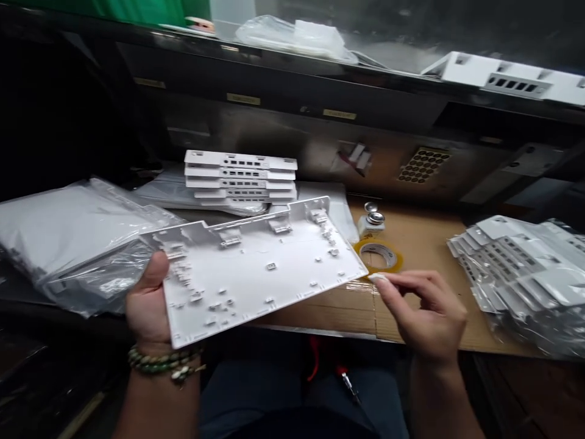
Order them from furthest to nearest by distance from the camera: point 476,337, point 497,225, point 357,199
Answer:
point 357,199, point 497,225, point 476,337

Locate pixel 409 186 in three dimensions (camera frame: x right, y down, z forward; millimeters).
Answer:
(381, -145, 565)

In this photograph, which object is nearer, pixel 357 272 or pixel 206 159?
pixel 357 272

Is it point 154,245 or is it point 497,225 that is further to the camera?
point 497,225

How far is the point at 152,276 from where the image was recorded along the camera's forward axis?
23.1cm

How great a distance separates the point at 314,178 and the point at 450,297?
53.9cm

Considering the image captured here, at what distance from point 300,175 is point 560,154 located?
699 mm

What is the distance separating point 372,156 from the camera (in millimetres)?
519

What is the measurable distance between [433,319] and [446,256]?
0.381 m

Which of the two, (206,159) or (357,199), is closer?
(206,159)

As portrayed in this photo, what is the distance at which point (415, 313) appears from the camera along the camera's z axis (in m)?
0.178

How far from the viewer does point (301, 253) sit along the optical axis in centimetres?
26.3

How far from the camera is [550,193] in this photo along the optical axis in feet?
1.831

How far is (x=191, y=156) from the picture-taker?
43.6 cm

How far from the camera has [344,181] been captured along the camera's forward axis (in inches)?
23.65

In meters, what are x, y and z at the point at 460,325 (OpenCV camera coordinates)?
(0.161, 0.135, 0.156)

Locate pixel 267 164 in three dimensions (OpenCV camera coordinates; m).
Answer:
(-0.053, -0.164, 0.451)

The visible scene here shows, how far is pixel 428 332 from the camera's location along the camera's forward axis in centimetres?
16.2

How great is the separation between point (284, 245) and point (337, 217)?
260 millimetres

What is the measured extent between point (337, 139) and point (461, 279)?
1.895 ft

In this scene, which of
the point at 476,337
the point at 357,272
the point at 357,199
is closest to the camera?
the point at 357,272

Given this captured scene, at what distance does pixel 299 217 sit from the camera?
0.294 metres

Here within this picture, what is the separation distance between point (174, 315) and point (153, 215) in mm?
249
